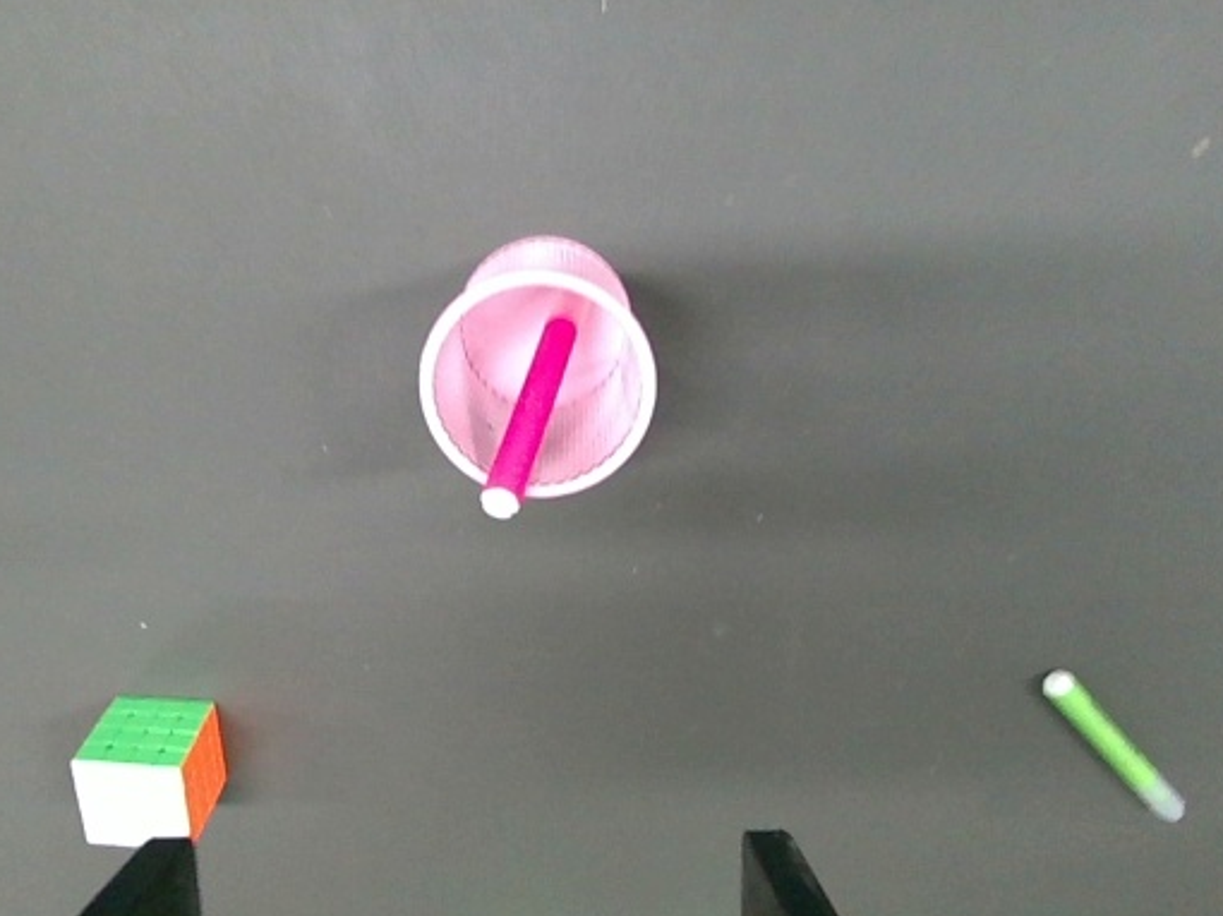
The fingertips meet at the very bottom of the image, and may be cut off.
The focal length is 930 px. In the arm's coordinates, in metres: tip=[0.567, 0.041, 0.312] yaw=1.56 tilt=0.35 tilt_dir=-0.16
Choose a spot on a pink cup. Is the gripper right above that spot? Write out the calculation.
Pink cup: pixel (581, 437)
Spot straight below the gripper: (535, 460)
Gap right in the image: about 0.018 m
Gap up in the image: about -0.005 m (measured parallel to the ground, though from here the point appears above the landing spot)
Image right, in the arm's axes = (cos(yaw), sin(yaw)) = (cos(1.56), sin(1.56)) = (0.011, 1.000)
Image up, in the arm's axes = (-sin(yaw), cos(yaw)) = (-1.000, 0.011)
Move = gap right * image right + gap up * image up = 0.018 * (0.011, 1.000) + (-0.005) * (-1.000, 0.011) = (0.005, 0.018) m
Goal = tip + move = (0.567, 0.041) + (0.005, 0.018) = (0.572, 0.059) m
Distance to move = sqrt(0.005^2 + 0.018^2) = 0.019 m
Lined up (within 0.02 m)? 0.019 < 0.02, so yes
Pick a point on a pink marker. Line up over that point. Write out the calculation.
Pink marker: pixel (538, 394)
Spot straight below the gripper: (535, 460)
Gap right in the image: about 0.000 m
Gap up in the image: about 0.019 m
Image right, in the arm's axes = (cos(yaw), sin(yaw)) = (cos(1.56), sin(1.56)) = (0.011, 1.000)
Image up, in the arm's axes = (-sin(yaw), cos(yaw)) = (-1.000, 0.011)
Move = gap right * image right + gap up * image up = 0.000 * (0.011, 1.000) + 0.019 * (-1.000, 0.011) = (-0.019, 0.000) m
Goal = tip + move = (0.567, 0.041) + (-0.019, 0.000) = (0.548, 0.041) m
Distance to move = sqrt((-0.019)^2 + 0.000^2) = 0.019 m
Already lined up (within 0.02 m)? 0.019 < 0.02, so yes
